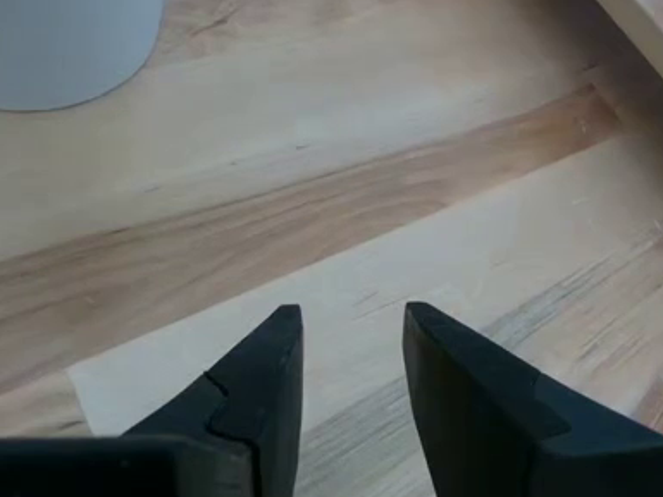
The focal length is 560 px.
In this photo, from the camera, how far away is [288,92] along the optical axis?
0.658 feet

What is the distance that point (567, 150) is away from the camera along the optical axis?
242 millimetres

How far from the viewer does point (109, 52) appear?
158 mm

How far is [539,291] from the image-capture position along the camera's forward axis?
0.20 meters

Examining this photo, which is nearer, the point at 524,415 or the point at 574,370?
the point at 524,415

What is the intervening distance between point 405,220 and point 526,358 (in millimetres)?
60

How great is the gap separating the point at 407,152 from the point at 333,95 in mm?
35

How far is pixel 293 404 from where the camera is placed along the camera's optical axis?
0.288 ft

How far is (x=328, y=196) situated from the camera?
0.19 m

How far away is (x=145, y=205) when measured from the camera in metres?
0.16

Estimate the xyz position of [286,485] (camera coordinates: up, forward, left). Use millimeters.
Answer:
(-35, 84, 7)

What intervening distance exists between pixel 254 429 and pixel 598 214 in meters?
0.21

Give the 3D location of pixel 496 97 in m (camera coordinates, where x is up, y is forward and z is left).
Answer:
(0.065, 0.241, -0.070)

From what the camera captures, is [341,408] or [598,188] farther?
[598,188]

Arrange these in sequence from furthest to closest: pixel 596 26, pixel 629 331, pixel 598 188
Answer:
pixel 596 26 > pixel 598 188 > pixel 629 331

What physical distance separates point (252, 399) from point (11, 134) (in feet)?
0.44

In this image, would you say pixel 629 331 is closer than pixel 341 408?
No

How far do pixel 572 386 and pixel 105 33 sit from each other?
18.3 cm

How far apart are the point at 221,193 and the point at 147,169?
24mm

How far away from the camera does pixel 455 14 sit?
255 mm

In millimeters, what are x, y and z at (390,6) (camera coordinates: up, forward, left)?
(106, 242, -25)

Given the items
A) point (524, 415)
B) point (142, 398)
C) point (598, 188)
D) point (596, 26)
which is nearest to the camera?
point (524, 415)

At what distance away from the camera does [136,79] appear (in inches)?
7.08
